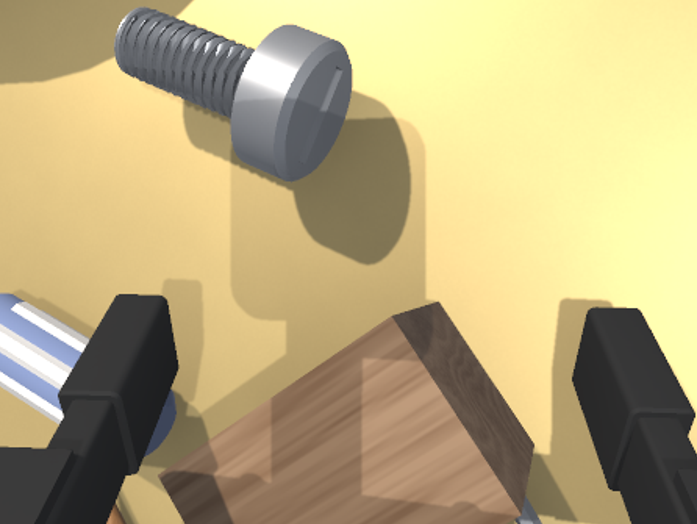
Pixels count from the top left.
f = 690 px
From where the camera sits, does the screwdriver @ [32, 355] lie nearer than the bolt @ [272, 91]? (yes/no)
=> No
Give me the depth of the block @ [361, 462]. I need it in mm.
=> 112 mm
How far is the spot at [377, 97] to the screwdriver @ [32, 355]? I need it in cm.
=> 9.9 cm
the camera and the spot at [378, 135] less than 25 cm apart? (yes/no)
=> Yes
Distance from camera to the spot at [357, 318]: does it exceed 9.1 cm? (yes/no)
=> Yes
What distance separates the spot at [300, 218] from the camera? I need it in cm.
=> 16.1 cm
